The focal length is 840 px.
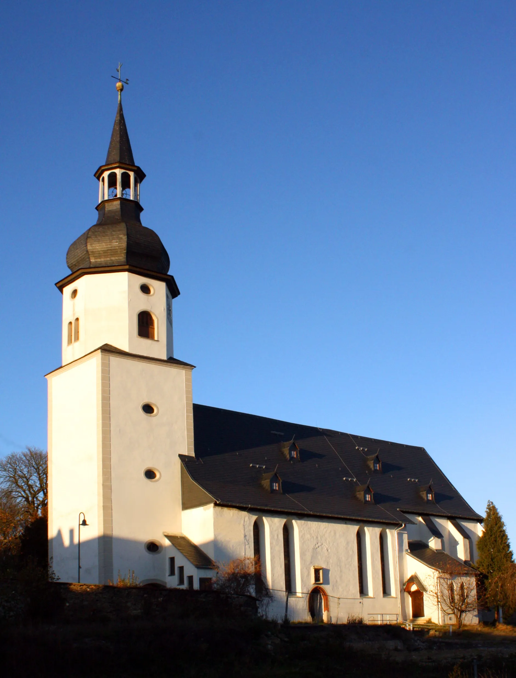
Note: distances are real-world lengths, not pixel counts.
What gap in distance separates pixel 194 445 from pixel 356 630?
10416mm

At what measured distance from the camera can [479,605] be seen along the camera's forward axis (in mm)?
38375

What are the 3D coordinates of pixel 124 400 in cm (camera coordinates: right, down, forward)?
(-527, 241, 3303)

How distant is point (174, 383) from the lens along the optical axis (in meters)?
34.8

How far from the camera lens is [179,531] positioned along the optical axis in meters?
32.9

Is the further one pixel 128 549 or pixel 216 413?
pixel 216 413

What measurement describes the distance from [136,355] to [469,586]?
18.2 meters

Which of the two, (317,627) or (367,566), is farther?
(367,566)

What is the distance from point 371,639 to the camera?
2870 centimetres

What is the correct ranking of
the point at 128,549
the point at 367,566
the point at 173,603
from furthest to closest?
1. the point at 367,566
2. the point at 128,549
3. the point at 173,603

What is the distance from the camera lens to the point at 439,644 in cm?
2906

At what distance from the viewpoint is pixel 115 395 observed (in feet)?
108

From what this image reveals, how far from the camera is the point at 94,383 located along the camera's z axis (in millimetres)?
32812

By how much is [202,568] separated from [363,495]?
36.2 feet

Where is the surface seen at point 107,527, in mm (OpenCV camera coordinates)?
(-5516, 6891, 30625)

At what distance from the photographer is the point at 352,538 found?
36469mm

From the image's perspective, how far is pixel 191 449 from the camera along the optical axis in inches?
1356

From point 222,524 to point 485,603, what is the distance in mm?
14850

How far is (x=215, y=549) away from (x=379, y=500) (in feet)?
38.5

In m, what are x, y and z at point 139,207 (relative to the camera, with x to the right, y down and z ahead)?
(-5.21, -5.79, 36.84)

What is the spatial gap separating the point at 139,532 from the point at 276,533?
574 cm

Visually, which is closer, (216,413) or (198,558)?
(198,558)

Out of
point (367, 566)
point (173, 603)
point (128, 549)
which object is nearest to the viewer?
point (173, 603)
